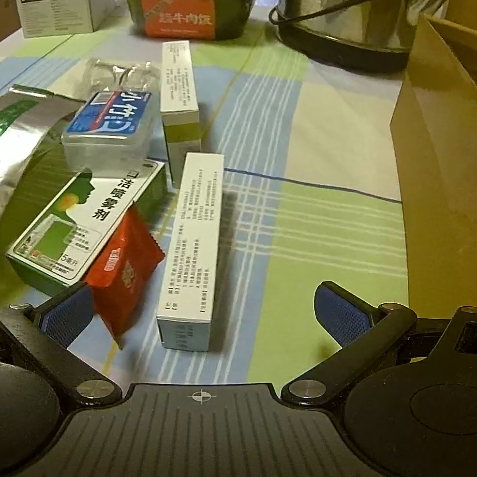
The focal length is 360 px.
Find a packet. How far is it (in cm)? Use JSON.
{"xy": [117, 278], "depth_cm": 18.1}
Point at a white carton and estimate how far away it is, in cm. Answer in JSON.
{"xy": [184, 316], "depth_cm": 16.2}
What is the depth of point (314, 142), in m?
0.32
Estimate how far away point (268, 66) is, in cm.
41.8
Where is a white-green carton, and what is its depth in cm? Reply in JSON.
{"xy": [52, 255], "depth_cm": 19.4}
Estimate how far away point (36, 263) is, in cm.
19.0
